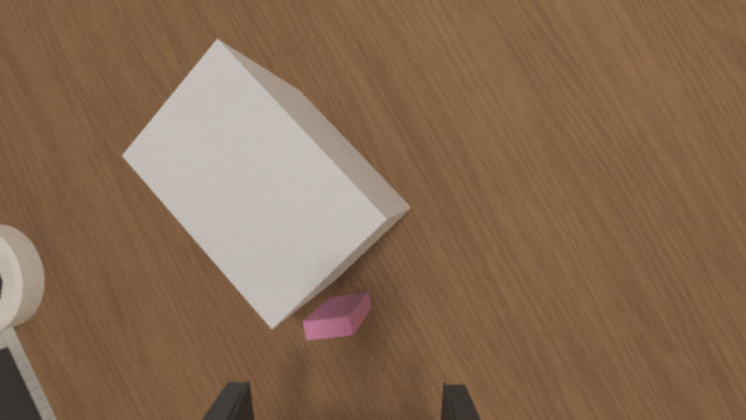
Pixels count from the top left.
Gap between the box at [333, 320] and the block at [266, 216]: 1 cm
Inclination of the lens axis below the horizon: 78°
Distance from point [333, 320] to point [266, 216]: 8 cm
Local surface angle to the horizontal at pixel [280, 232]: 0°
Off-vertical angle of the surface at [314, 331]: 89°
